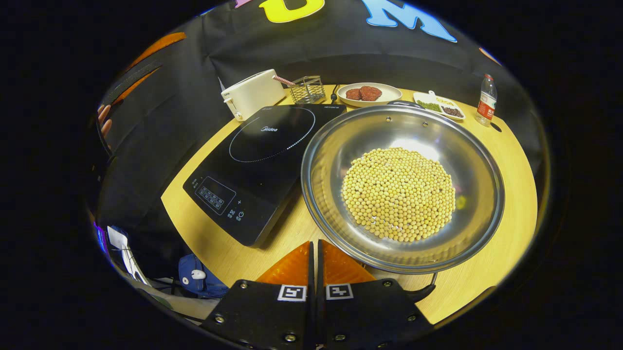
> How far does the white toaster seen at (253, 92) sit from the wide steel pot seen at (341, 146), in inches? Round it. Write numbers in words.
sixteen inches
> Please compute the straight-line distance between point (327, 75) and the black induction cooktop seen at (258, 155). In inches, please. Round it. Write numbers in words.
twenty-three inches
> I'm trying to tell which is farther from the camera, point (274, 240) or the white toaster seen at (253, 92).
the white toaster seen at (253, 92)
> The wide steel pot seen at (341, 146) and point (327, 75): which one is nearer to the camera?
the wide steel pot seen at (341, 146)
